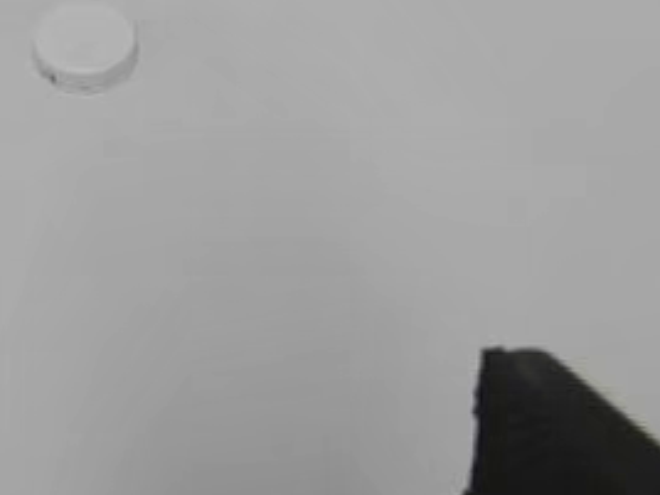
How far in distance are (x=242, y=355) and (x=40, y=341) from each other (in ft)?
0.210

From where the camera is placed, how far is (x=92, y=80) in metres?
0.438

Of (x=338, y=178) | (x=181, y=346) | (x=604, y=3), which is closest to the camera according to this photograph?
(x=181, y=346)

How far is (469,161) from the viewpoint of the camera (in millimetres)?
442

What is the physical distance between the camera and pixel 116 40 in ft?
1.462

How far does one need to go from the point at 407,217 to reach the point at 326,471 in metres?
0.100

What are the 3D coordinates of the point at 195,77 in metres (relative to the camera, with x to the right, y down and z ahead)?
(-0.050, -0.064, 0.448)

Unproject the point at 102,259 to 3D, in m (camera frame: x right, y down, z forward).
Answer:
(-0.076, 0.004, 0.397)

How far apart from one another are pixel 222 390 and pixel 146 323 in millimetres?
33

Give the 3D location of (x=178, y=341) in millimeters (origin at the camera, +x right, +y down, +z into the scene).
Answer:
(-48, 30, 383)

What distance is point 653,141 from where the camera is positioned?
0.459 metres

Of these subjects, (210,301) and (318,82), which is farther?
(318,82)

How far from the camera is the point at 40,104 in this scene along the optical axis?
43.1 cm

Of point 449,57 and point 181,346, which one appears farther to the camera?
point 449,57

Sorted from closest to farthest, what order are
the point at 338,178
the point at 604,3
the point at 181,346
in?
the point at 181,346, the point at 338,178, the point at 604,3

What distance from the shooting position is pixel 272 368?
1.255ft

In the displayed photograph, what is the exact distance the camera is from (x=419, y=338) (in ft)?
1.303

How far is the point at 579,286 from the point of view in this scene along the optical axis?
418 millimetres

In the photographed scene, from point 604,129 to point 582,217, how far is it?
0.044 metres

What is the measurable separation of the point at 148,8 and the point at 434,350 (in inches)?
7.01

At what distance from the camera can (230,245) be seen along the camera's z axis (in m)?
0.407

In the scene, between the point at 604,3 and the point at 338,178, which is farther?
the point at 604,3

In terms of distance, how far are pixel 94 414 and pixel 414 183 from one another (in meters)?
0.143
